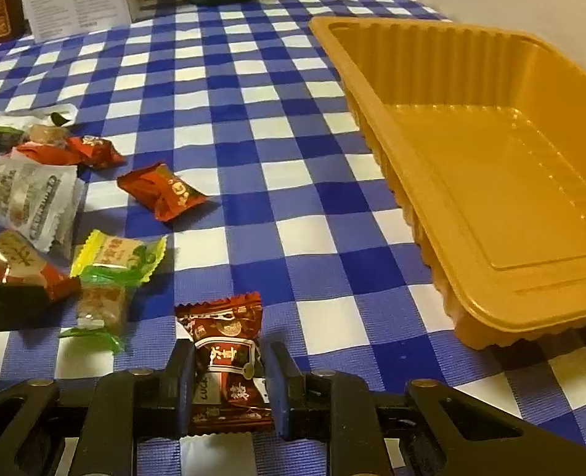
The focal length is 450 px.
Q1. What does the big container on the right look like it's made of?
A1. It looks like it's made of plastic.

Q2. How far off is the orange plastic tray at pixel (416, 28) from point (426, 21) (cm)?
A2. 1.6

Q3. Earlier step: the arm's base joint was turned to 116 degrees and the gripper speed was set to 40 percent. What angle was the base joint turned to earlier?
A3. The base joint was turned to 116 degrees.

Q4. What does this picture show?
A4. It shows a dark gripper over a small red wrapped item on a blue and white checkered cloth, with more wrapped pieces on the left and a yellow-orange bin on the right.

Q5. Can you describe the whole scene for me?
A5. A surface is covered with a blue and white checkered cloth, and small wrapped pieces in red, yellow, green and clear wrappers are scattered on the left. A yellow-orange bin, with no contents visible, sits on the right. At the bottom, the dark fingers of a gripper are on either side of a red wrapped piece.

